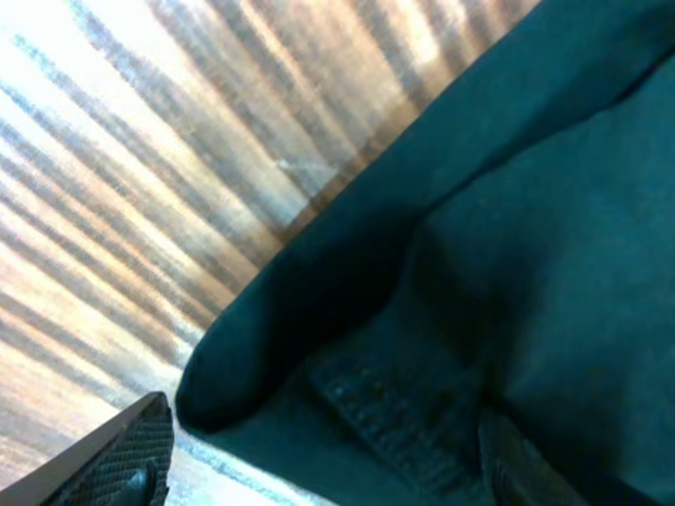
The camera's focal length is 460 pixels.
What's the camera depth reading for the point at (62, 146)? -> 69 mm
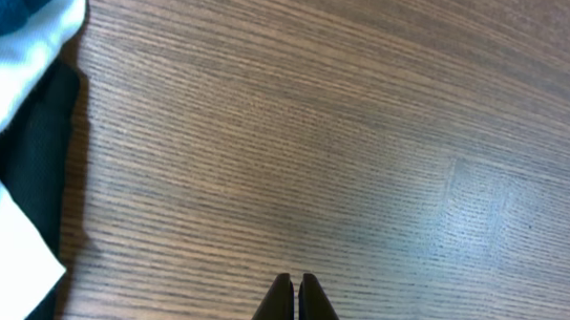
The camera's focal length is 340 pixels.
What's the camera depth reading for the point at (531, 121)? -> 175 mm
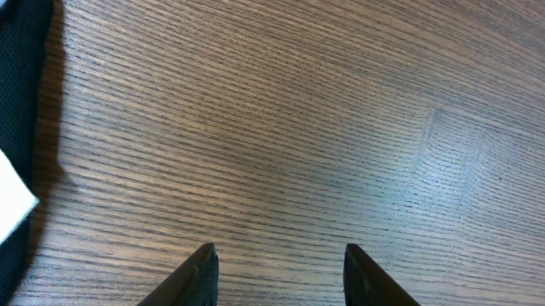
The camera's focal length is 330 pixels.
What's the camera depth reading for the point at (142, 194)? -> 122 mm
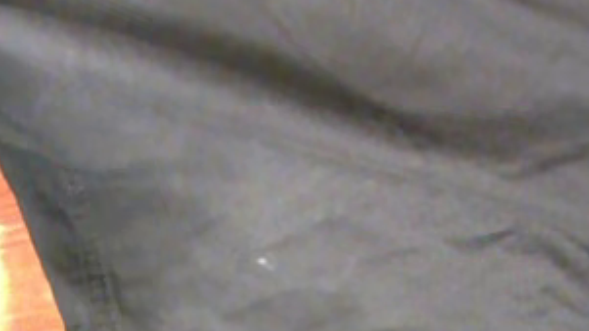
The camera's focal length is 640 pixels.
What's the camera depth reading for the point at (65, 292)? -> 343 mm
